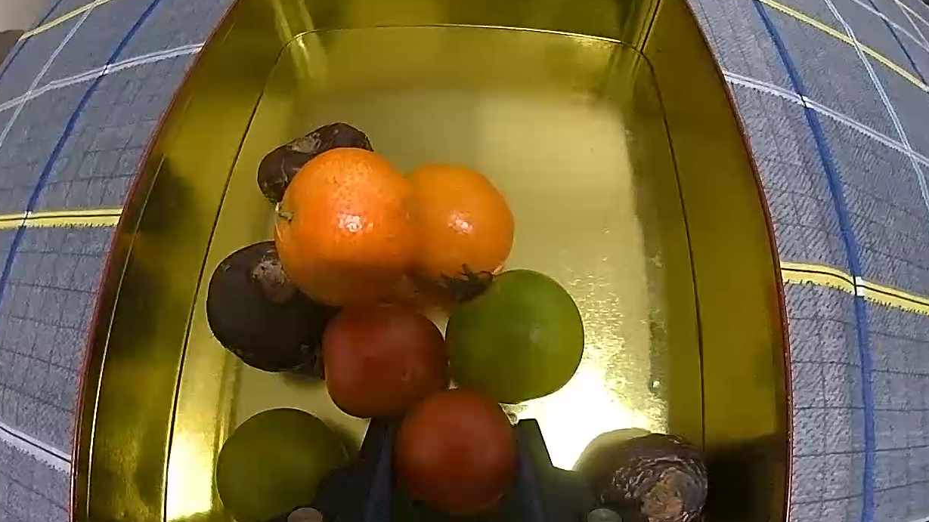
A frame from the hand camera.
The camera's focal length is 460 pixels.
How much is the width of the red tomato at (456, 452)?
=> 2.8 cm
